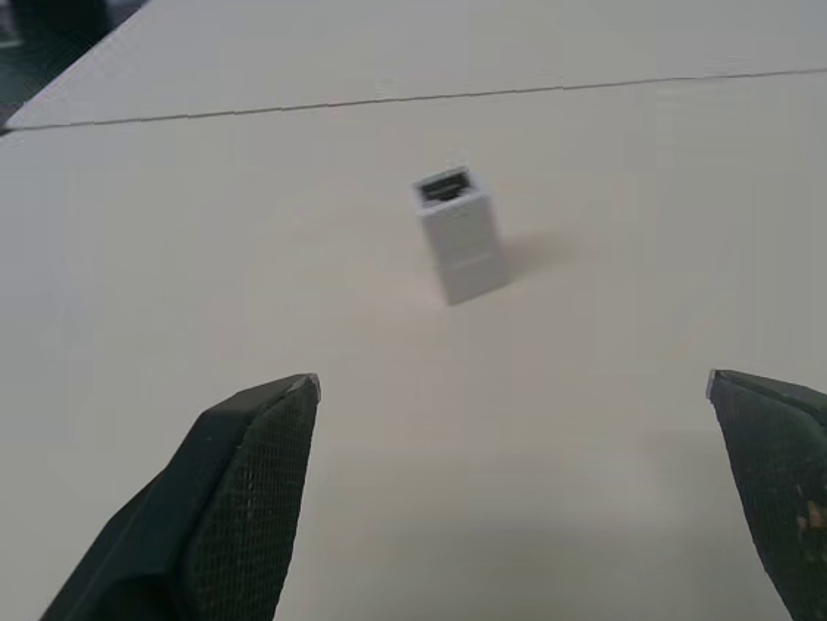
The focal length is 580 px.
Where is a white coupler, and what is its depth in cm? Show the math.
Location: (459, 234)
Endpoints: (443, 174), (483, 293)
Apparent size = sqrt((483 - 443)^2 + (293 - 174)^2) = 126 px
Actual size ≈ 3.6 cm
Distance from the camera = focal length * actual size / apparent size = 580 * 3.6 / 126 = 16.6 cm
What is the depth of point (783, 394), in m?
0.080
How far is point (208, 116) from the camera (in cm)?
27.7
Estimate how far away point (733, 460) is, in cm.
9.2
